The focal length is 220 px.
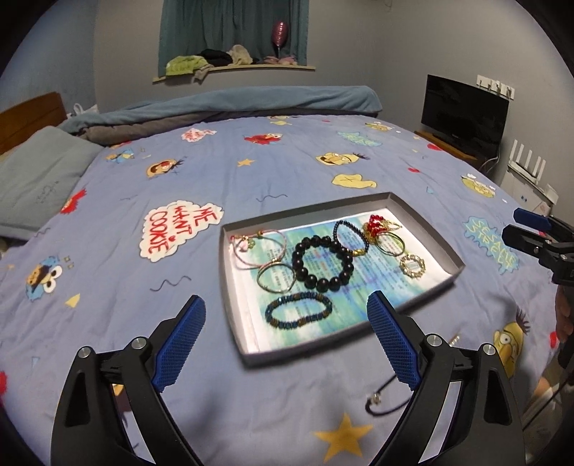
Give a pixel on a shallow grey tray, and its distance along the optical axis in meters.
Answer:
(230, 287), 0.244 meters

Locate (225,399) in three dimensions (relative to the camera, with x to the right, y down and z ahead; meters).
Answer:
(-0.057, 0.151, 0.157)

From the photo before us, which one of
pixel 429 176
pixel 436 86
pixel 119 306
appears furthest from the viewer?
pixel 436 86

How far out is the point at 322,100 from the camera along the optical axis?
1005 mm

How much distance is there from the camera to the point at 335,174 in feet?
1.562

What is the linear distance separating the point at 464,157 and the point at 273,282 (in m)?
1.446

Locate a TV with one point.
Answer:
(465, 108)

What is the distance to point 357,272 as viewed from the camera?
27.3 cm

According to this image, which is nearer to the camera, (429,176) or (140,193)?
(140,193)

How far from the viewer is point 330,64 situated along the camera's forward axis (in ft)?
5.896

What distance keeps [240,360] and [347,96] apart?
128.3 centimetres

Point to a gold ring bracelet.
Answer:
(413, 265)

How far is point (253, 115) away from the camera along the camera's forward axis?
973 millimetres

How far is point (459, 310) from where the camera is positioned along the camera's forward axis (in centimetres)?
20.9

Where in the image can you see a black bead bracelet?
[322, 262]

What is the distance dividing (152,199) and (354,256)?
0.414 meters

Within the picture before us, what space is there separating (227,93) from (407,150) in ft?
2.849

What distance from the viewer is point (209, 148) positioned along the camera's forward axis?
2.074 feet

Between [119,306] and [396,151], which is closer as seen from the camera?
[119,306]

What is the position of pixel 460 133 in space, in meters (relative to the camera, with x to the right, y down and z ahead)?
(1.203, -0.717, 1.060)

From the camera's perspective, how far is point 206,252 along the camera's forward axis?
30.0 cm

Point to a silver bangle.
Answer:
[276, 277]
